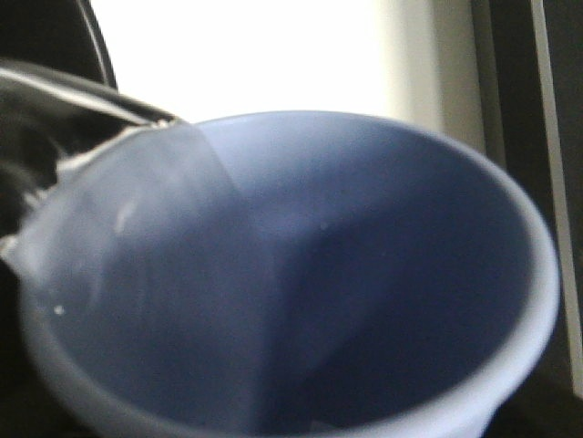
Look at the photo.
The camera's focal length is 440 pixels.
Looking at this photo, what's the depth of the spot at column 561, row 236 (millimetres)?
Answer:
The z-distance from the camera to the spot at column 561, row 236 is 246 mm.
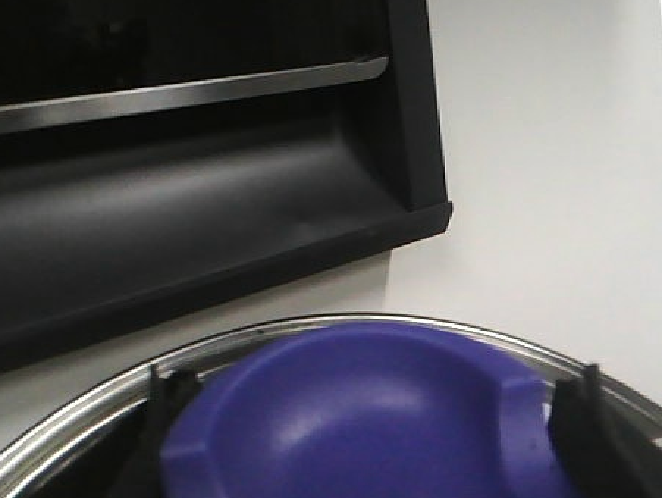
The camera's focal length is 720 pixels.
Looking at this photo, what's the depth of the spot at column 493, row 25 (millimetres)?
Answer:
The z-distance from the camera to the spot at column 493, row 25 is 590 mm.
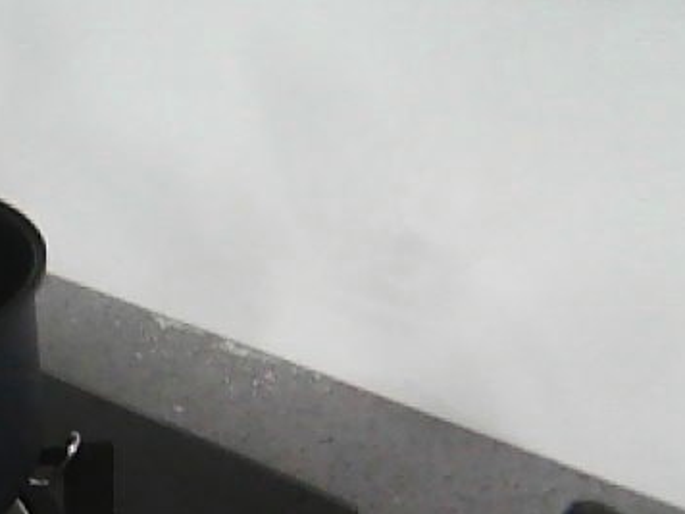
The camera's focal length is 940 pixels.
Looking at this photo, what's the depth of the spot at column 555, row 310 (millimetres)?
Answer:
The z-distance from the camera to the spot at column 555, row 310 is 470 mm.
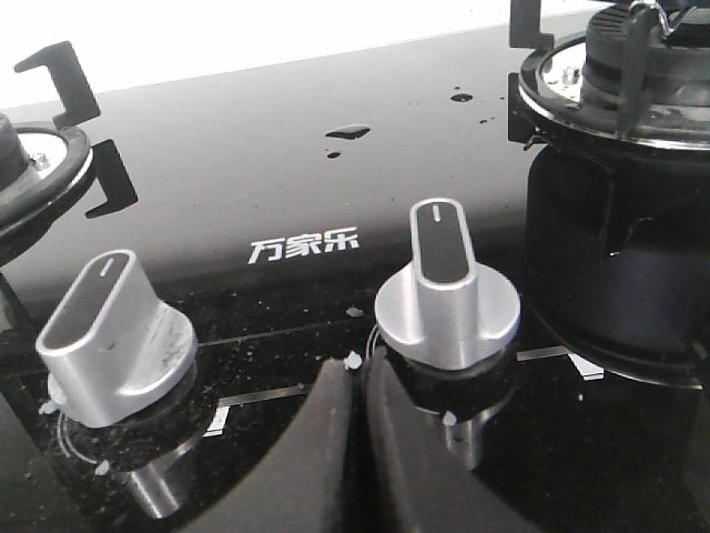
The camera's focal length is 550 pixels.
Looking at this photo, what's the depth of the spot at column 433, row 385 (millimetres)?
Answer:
The z-distance from the camera to the spot at column 433, row 385 is 157 mm.
